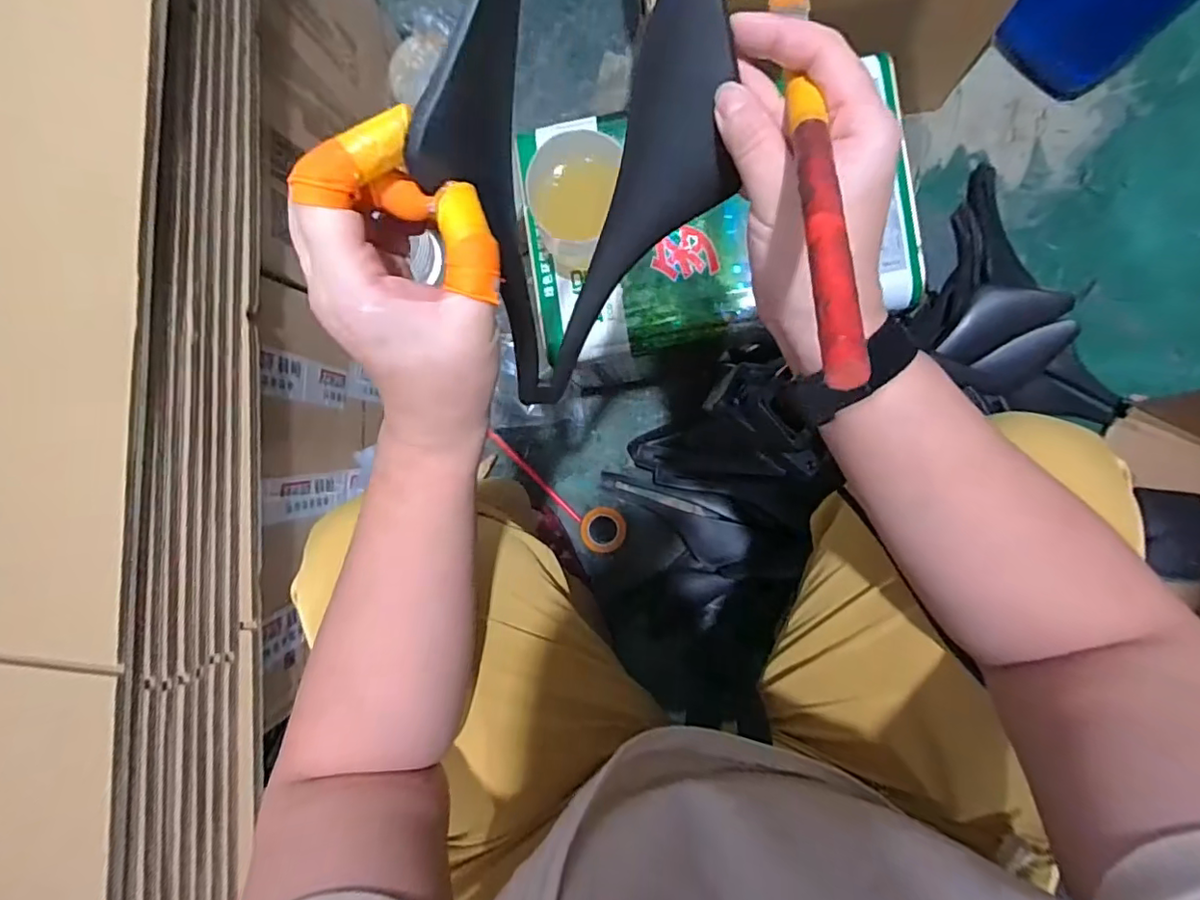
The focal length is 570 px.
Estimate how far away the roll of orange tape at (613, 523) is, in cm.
77.7
